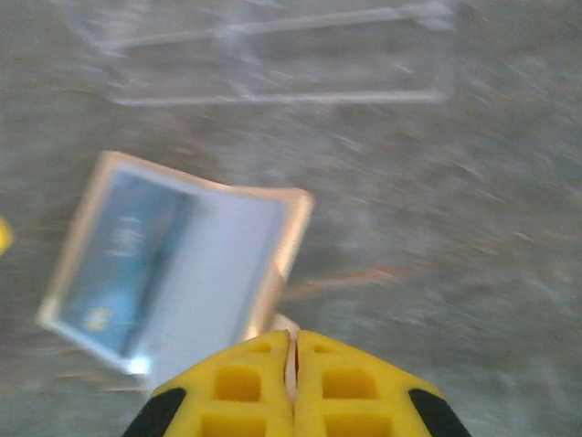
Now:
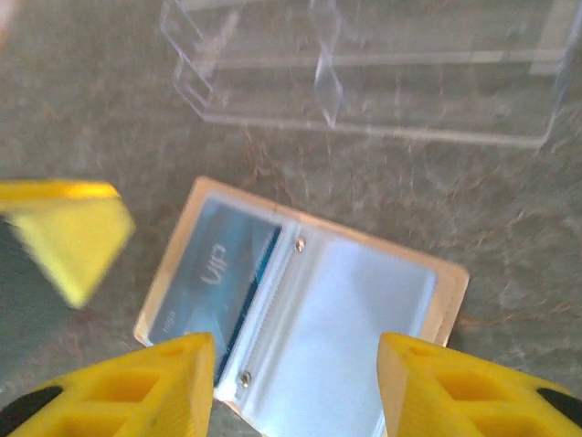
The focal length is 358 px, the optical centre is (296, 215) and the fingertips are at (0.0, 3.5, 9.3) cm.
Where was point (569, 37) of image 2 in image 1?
out of view
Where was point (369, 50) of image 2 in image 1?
[275, 16]
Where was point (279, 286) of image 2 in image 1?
[183, 251]
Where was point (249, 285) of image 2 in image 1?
[156, 254]
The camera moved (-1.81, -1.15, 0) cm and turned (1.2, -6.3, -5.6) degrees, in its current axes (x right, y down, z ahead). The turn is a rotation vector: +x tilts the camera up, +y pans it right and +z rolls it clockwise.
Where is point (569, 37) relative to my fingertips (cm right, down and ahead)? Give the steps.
Match in image 1: out of view, so can't triangulate
Depth by eye ≈ 15.3 cm
Right of the camera ≈ 11.8 cm
Down from the camera ≈ -7.7 cm
From the fingertips = (right, down, depth) - fingertips = (11.8, -7.7, 15.3) - (0.0, 3.5, 9.3) = (11.8, -11.2, 6.0) cm
Would closing now pinch that exact spot? no
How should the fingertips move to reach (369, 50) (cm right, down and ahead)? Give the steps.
Match in image 1: (275, 16)
Lens distortion: small
Without the rotation = (275, 16) rotated by (-1.2, 6.3, 5.6) degrees = (333, 26)
Disparity in x = 333 - 369 = -36 px
Pixels from centre = 333 - 296 = 37 px
Depth = (focal length * move right - pixels from centre * move ahead) / disparity = (358 * (-1.81) - 37 * 0) / (-36) = (-647.98 - 0) / (-36) = -647.98 / (-36) = 18.0 cm
Right of the camera = (x - centre x) * depth / focal length = (369 - 296) * 18.0 / 358 = 3.7 cm
Down from the camera = (y - centre y) * depth / focal length = (50 - 215) * 18.0 / 358 = -8.3 cm
From the fingertips = (right, down, depth) - fingertips = (3.7, -8.3, 18.0) - (0.0, 3.5, 9.3) = (3.7, -11.8, 8.7) cm
Would closing now pinch that exact spot? no
